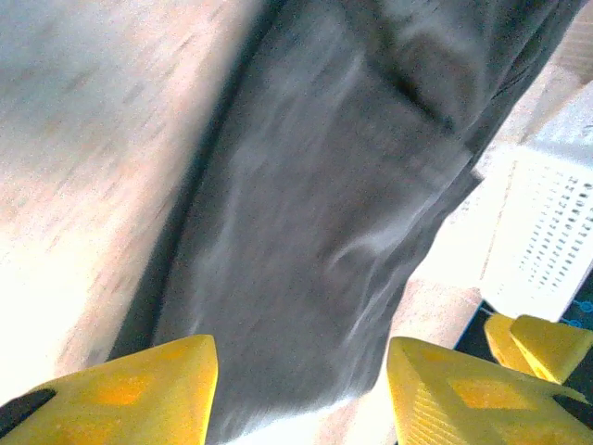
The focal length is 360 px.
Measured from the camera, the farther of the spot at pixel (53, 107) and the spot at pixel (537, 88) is the spot at pixel (537, 88).
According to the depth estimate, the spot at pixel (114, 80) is 0.105 metres from the camera.
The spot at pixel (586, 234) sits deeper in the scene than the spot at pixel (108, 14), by 0.260 metres.
